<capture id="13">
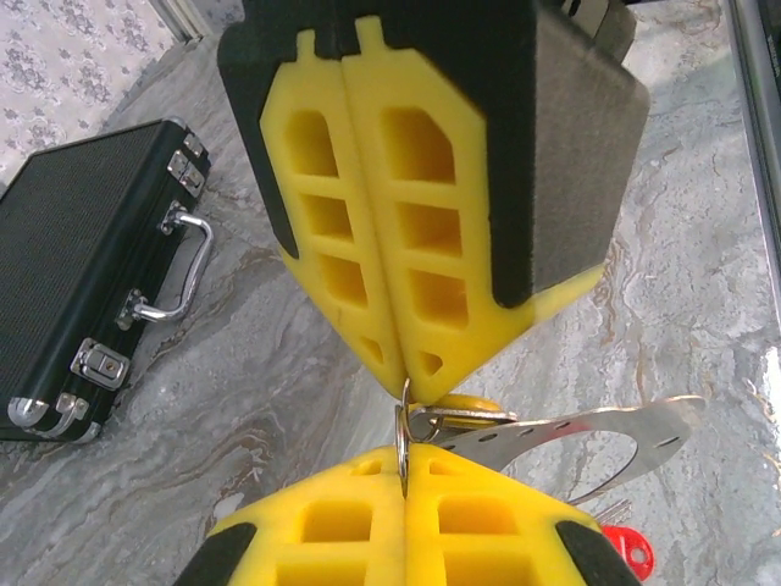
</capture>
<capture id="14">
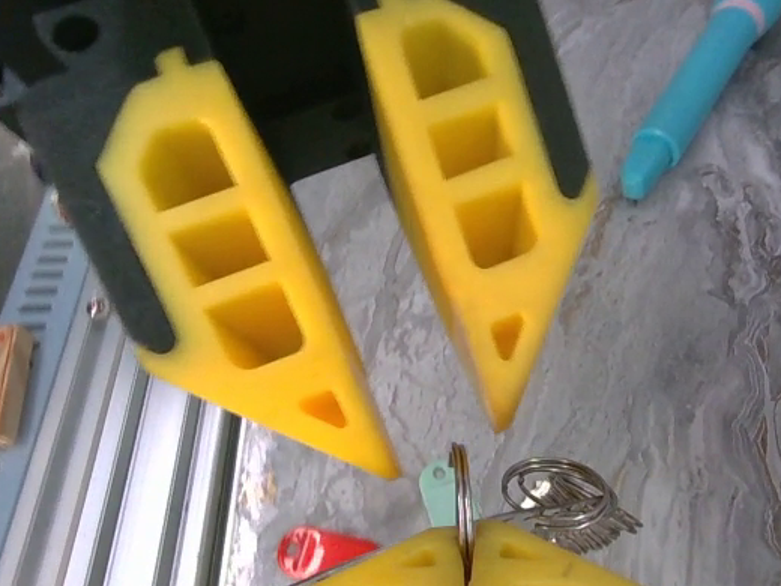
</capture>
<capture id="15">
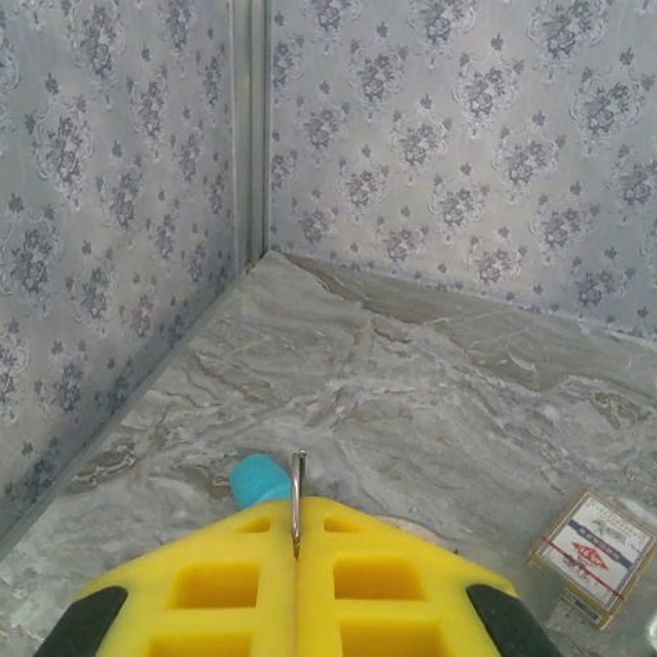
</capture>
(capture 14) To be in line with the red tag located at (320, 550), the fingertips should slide 0.063 meters left.
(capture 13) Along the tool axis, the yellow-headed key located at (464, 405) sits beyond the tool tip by 0.020 meters.
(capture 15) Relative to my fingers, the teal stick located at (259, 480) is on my left.
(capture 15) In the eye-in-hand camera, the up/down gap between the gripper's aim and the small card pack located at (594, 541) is 0.237 meters down.
